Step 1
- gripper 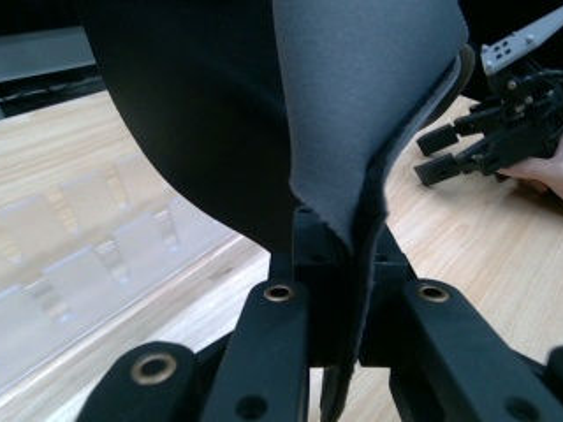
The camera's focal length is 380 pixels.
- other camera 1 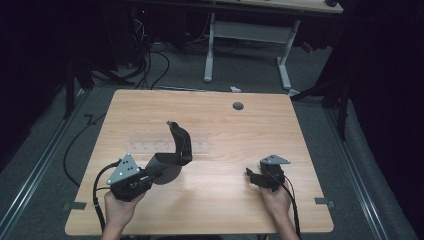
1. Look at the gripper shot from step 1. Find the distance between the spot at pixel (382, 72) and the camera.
2.6 inches.
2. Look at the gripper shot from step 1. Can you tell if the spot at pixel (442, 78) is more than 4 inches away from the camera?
No.
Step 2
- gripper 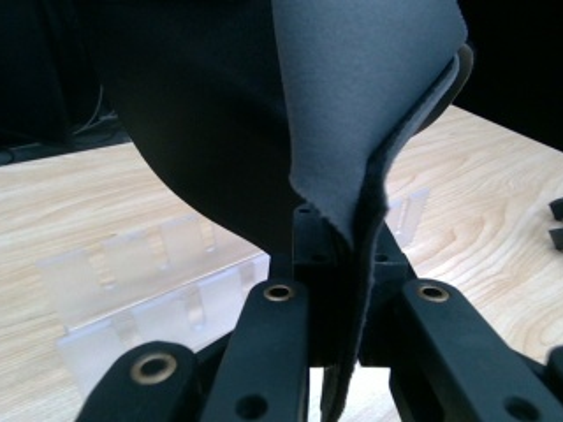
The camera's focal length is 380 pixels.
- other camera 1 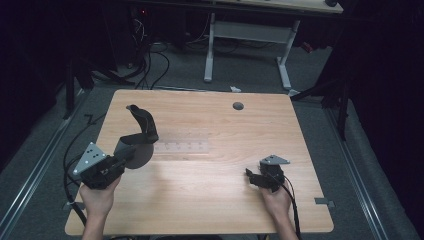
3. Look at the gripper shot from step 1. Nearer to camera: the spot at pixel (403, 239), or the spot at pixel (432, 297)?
The spot at pixel (432, 297).
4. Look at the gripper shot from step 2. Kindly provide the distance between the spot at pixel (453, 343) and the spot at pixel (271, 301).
1.3 inches.
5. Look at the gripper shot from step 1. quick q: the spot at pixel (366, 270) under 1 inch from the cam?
No.
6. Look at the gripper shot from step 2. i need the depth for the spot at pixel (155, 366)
2.4 inches.
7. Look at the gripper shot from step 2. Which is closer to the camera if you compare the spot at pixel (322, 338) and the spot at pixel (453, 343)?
The spot at pixel (453, 343).
